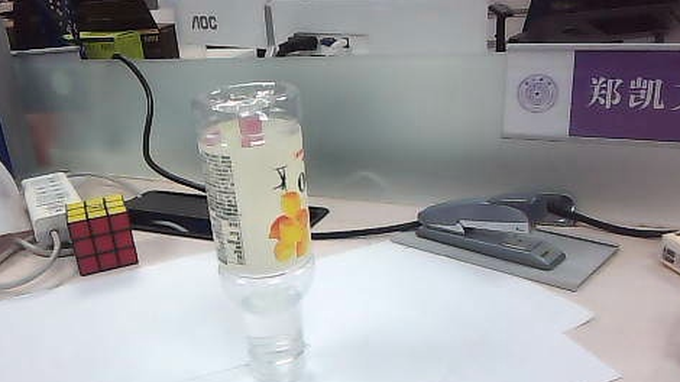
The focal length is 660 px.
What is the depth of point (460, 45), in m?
0.77
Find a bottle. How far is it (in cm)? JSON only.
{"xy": [259, 223], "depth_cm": 39.4}
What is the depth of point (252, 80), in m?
0.77
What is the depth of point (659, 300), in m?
0.51
